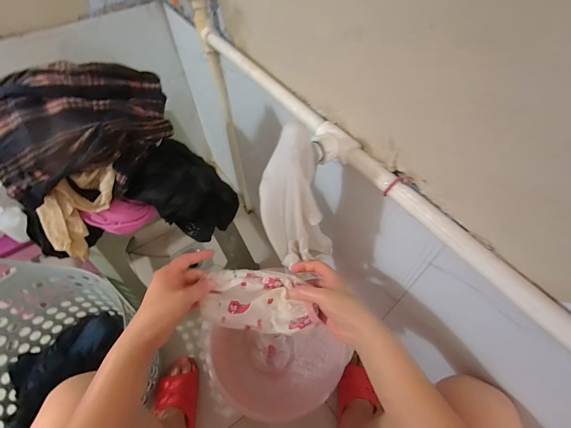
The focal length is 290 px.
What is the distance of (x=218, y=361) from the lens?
832mm

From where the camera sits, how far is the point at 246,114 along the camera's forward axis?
2.455ft

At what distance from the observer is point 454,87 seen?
17.23 inches

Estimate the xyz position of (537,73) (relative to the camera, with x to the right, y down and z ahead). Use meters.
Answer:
(0.303, -0.169, 0.347)

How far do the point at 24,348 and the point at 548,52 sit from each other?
119.3 centimetres

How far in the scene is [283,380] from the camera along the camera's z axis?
798 mm

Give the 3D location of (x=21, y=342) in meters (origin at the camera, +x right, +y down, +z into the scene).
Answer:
(-0.677, 0.331, 0.747)

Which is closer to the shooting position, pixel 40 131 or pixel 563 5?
pixel 563 5

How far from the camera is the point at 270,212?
16.15 inches

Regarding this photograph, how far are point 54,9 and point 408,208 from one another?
95.3cm

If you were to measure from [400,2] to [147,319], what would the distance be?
567 millimetres

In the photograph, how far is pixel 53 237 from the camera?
0.462 m

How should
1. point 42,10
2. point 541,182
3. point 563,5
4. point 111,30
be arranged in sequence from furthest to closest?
point 111,30, point 42,10, point 541,182, point 563,5

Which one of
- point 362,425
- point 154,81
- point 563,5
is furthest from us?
point 362,425

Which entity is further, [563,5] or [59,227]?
[59,227]

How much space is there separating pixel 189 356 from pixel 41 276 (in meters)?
0.445

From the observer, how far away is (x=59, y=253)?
1.558ft

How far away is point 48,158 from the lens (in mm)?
377

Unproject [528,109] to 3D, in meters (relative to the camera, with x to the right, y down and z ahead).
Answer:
(0.306, -0.132, 0.364)

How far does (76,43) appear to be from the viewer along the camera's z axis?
2.602 ft

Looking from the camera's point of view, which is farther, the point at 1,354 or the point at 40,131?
the point at 1,354

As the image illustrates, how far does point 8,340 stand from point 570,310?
3.518ft

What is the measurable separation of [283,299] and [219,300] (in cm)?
9.4
